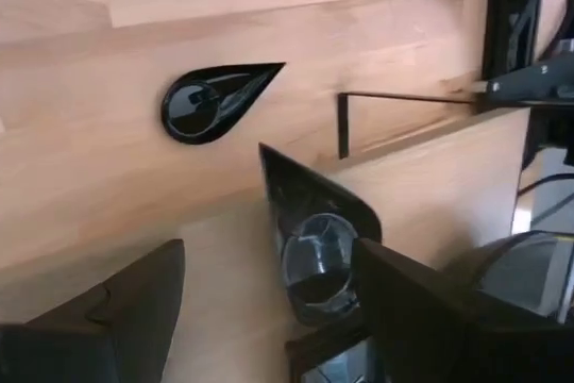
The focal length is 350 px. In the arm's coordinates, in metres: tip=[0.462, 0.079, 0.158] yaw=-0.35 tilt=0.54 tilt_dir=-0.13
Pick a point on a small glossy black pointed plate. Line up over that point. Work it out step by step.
Small glossy black pointed plate: pixel (212, 96)
Going straight down, the gripper lands at: (245, 236)
Offset right in the image ≈ 0.053 m, after correcting for the viewing angle (in raw pixels, the point is left of the landing spot)
Offset up in the image ≈ 0.052 m
Image right, in the arm's axes = (cos(yaw), sin(yaw)) = (cos(-0.35), sin(-0.35)) = (0.939, -0.343)
Image up, in the arm's axes = (-sin(yaw), cos(yaw)) = (0.343, 0.939)
Move = offset right * image right + offset up * image up = 0.053 * (0.939, -0.343) + 0.052 * (0.343, 0.939) = (0.068, 0.031) m
Goal = tip + move = (0.462, 0.079) + (0.068, 0.031) = (0.530, 0.110) m
Length of the move = sqrt(0.068^2 + 0.031^2) = 0.075 m
Lined up before the move (within 0.02 m)? 0.075 >= 0.02, so no
